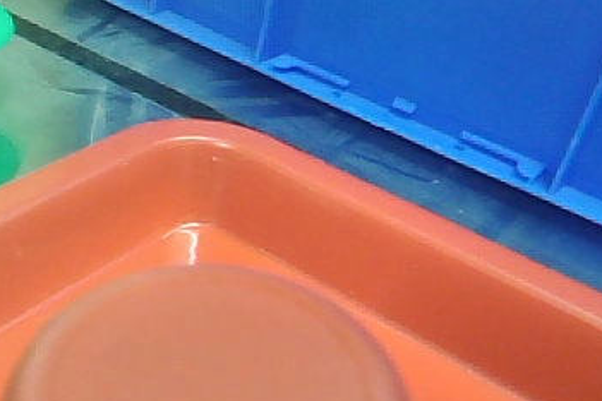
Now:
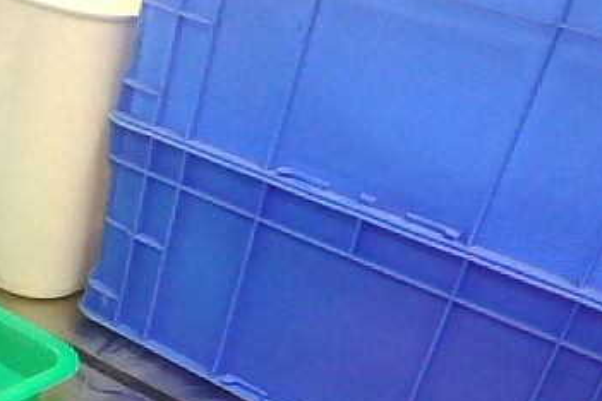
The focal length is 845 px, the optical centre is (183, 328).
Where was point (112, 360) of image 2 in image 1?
[102, 47]
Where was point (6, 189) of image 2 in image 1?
out of view
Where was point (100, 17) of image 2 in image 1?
out of view
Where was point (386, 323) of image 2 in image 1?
out of view
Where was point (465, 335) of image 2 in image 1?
out of view
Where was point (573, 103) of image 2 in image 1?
out of view
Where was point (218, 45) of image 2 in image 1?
out of view
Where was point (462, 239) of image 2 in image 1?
out of view
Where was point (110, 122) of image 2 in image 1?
out of view
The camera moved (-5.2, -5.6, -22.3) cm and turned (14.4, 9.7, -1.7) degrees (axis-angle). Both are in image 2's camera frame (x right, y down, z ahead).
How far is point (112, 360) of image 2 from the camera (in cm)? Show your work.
In image 1: (102, 47)
Lens distortion: small
With the camera's turn undone = (102, 47) rotated by (-14.4, -9.7, 1.7) degrees = (-34, 260)
Parallax in x = -34 - 112 = -146 px
Pixels from centre = -34 - 183 = -217 px
Depth = (focal length · move right - pixels from centre · move ahead) / parallax = (845 · (-5.2) - (-217) · (-22.3)) / (-146) = (-4394 - 4839.1) / (-146) = -9233.1 / (-146) = 63.2 cm
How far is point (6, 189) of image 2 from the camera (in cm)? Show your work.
In image 1: out of view, so can't triangulate
Depth ≈ 64.7 cm
